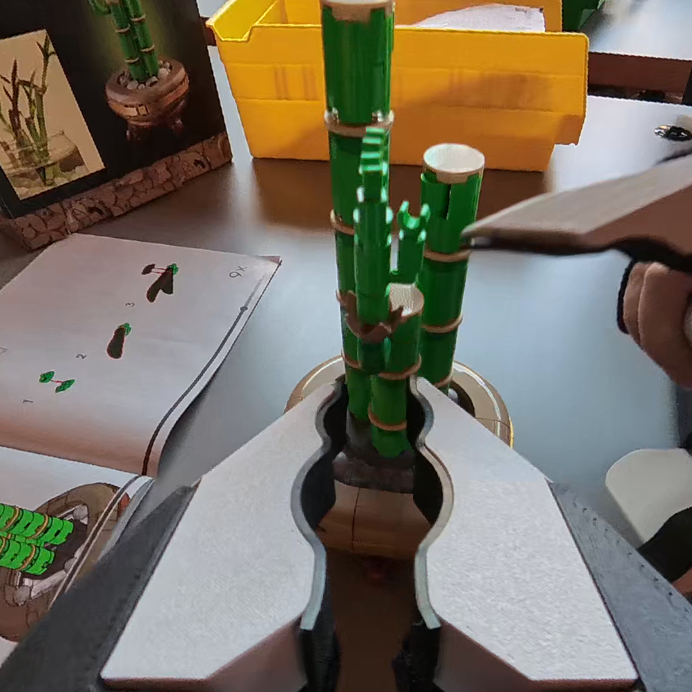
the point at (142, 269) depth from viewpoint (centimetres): 39.3
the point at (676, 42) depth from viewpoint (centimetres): 65.9
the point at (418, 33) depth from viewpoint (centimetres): 41.8
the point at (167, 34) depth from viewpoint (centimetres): 43.0
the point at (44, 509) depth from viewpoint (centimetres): 23.8
